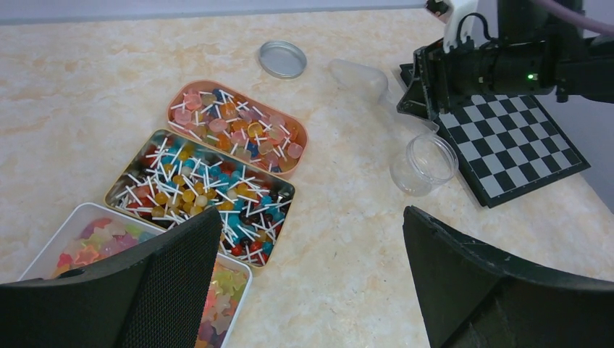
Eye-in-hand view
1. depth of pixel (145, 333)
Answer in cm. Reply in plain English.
The camera is separated from pixel (145, 333) by 8.1 centimeters.
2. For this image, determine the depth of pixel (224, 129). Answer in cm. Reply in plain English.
In this image, the depth of pixel (224, 129) is roughly 41.7 centimeters.
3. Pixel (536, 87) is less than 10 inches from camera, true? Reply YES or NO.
NO
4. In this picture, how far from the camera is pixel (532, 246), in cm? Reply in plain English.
The camera sees pixel (532, 246) at a depth of 52.3 centimeters.
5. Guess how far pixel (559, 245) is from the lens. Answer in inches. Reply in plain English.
Pixel (559, 245) appears at a camera distance of 21.3 inches.
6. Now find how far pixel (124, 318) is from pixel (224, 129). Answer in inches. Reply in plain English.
Measured in 3D, the distance from pixel (224, 129) to pixel (124, 318) is 14.4 inches.
